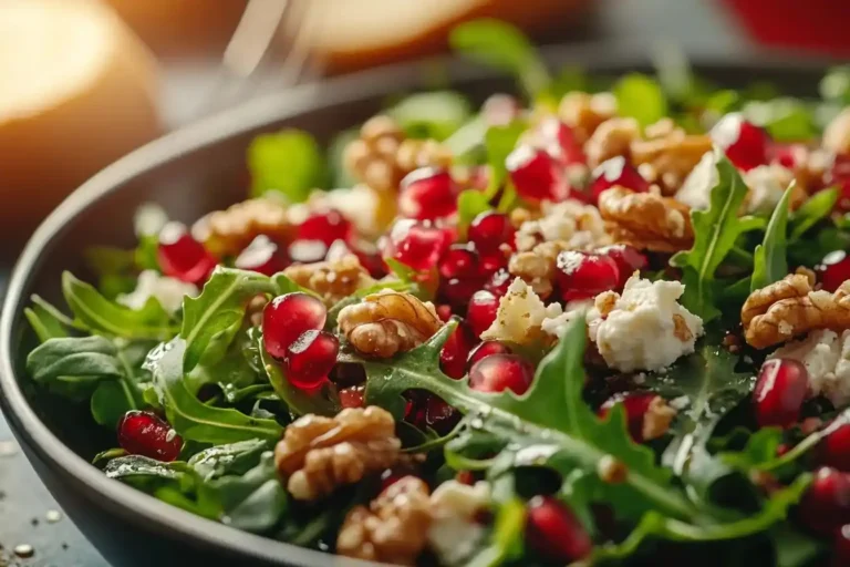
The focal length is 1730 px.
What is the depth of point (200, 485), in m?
0.355
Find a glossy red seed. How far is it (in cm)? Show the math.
Pixel: (780, 392)
Edges: (770, 425), (789, 359)
Span in pixels = sqrt((789 - 770)^2 + (425 - 359)^2) = 69 px
Actual span: about 1.4 cm
Distance from the camera = focal length * actual span / span in pixels = 1730 * 1.4 / 69 = 35.1 cm
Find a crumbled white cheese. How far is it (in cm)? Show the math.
Pixel: (643, 326)
Edges: (588, 333), (701, 319)
Span in pixels = sqrt((701 - 588)^2 + (333 - 319)^2) = 114 px
Actual span: about 2.4 cm
Distance from the camera = focal length * actual span / span in pixels = 1730 * 2.4 / 114 = 36.4 cm
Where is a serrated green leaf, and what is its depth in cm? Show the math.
Pixel: (773, 247)
Edges: (760, 288), (791, 182)
Span in pixels = sqrt((791 - 760)^2 + (288 - 182)^2) = 110 px
Actual span: about 2.5 cm
Distance from the camera = focal length * actual span / span in pixels = 1730 * 2.5 / 110 = 39.3 cm
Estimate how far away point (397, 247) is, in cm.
41.4
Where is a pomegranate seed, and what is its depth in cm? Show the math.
Pixel: (417, 244)
Edges: (386, 243), (448, 245)
Span in pixels = sqrt((448 - 386)^2 + (245 - 243)^2) = 62 px
Actual span: about 1.5 cm
Distance from the camera = focal length * actual span / span in pixels = 1730 * 1.5 / 62 = 41.9 cm
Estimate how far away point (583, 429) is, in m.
0.344
